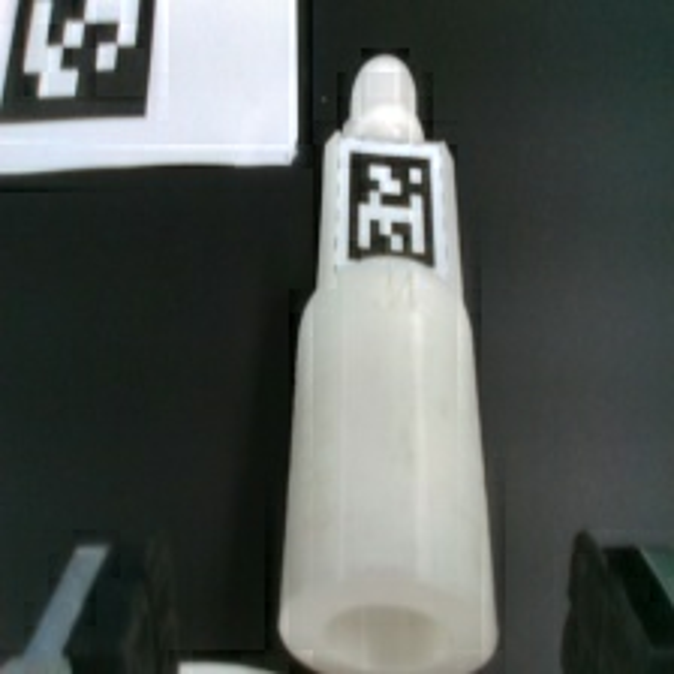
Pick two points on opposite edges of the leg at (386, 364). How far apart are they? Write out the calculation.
Physical size ~ 3.9 cm
Edge pixels: (296, 364), (473, 364)
Apparent size = 473 - 296 = 177 px
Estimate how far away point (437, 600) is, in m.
0.086
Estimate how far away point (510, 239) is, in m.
0.152
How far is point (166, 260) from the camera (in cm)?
14.5
